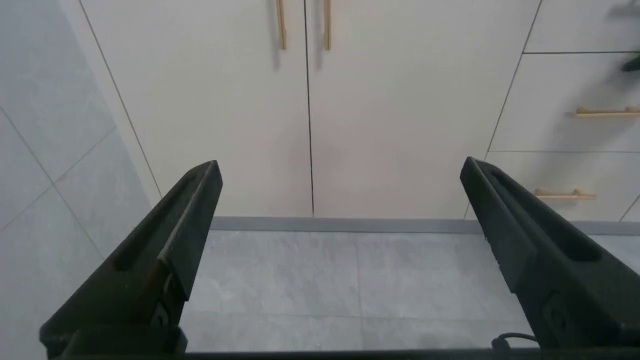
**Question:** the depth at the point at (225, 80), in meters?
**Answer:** 0.673 meters

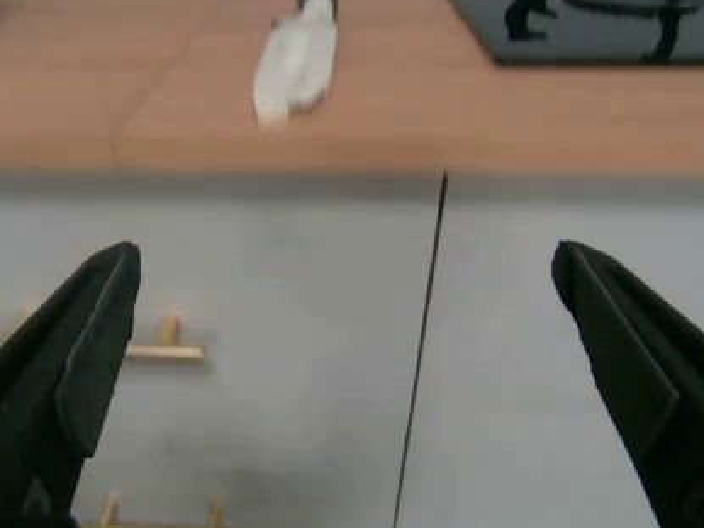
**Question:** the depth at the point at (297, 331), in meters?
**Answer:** 0.387 meters

